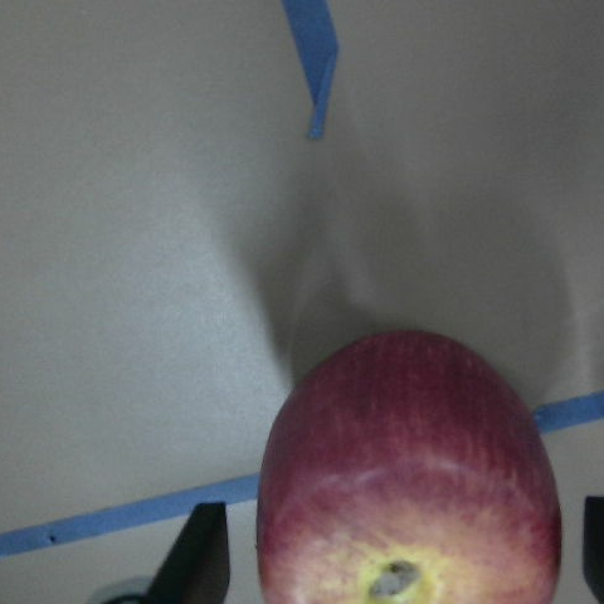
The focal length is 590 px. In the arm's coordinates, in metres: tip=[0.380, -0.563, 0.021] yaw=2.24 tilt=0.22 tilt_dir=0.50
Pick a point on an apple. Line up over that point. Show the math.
Apple: pixel (408, 491)
Going straight down, the gripper lands at: (398, 456)
Offset right in the image ≈ 0.001 m
Offset up in the image ≈ 0.030 m (measured parallel to the ground, though from here the point appears below the landing spot)
Image right, in the arm's axes = (cos(yaw), sin(yaw)) = (cos(2.24), sin(2.24)) = (-0.620, 0.784)
Image up, in the arm's axes = (-sin(yaw), cos(yaw)) = (-0.784, -0.620)
Move = offset right * image right + offset up * image up = 0.001 * (-0.620, 0.784) + 0.030 * (-0.784, -0.620) = (-0.024, -0.018) m
Target = tip + move = (0.380, -0.563) + (-0.024, -0.018) = (0.356, -0.581) m
Distance to move = sqrt((-0.024)^2 + (-0.018)^2) = 0.030 m
Lined up before the move (within 0.02 m)? 0.030 >= 0.02, so no
